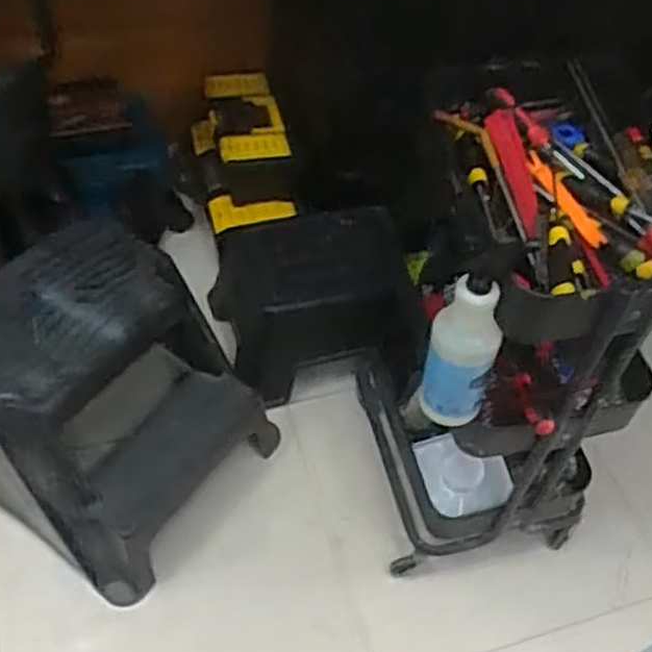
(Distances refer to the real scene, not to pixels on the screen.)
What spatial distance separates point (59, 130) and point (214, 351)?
2.252ft

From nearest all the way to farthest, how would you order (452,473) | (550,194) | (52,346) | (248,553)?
(550,194), (52,346), (452,473), (248,553)

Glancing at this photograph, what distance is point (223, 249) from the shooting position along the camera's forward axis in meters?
1.860

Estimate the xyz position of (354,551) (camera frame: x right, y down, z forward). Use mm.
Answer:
(55, 437, 1551)

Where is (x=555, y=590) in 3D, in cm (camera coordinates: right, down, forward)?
(43.0, 49.4, 146.9)

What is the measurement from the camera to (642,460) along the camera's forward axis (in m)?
2.063

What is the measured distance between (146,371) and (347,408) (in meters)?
0.412

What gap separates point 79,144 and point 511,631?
1.389 metres

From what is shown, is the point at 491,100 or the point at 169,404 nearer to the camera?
the point at 491,100

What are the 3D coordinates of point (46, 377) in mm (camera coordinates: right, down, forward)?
(-423, 80, 1268)

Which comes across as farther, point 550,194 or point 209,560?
point 209,560

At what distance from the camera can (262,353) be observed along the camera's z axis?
1.654 meters

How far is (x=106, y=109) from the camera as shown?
6.364ft

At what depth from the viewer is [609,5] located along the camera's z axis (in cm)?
158.6

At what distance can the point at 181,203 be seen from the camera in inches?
78.54

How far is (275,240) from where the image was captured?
5.807 ft

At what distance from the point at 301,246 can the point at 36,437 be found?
686mm

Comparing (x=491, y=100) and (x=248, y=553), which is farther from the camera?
(x=248, y=553)

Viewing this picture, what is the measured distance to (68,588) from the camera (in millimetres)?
1486

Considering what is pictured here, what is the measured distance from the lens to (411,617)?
145.7cm

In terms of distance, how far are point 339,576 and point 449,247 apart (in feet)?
2.144

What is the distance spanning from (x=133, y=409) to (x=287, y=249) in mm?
457

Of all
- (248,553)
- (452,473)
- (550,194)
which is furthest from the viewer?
(248,553)
